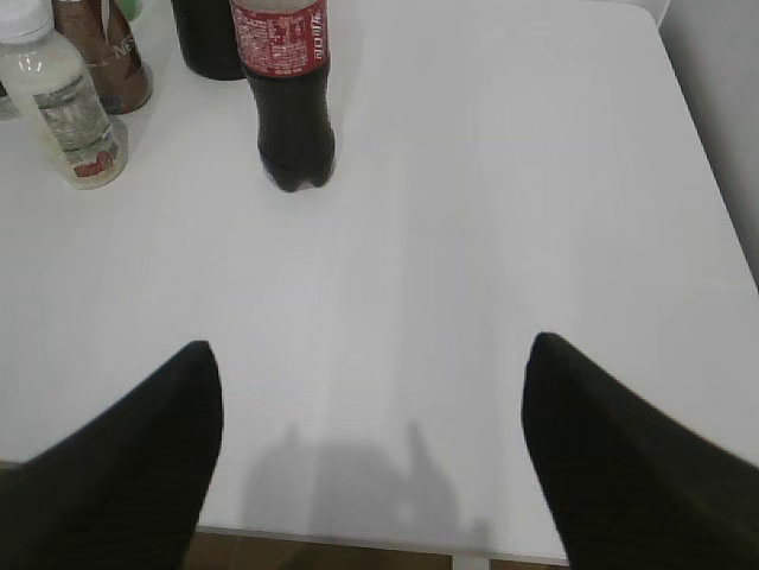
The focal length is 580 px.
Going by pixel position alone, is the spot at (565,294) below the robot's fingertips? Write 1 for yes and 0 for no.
0.
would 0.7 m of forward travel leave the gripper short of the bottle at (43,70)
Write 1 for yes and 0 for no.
0
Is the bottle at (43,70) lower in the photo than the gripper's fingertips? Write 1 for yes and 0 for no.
0.
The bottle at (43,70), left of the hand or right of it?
Left for the bottle at (43,70).
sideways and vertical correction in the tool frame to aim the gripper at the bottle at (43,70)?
Move 0.204 m left and 0.031 m up.
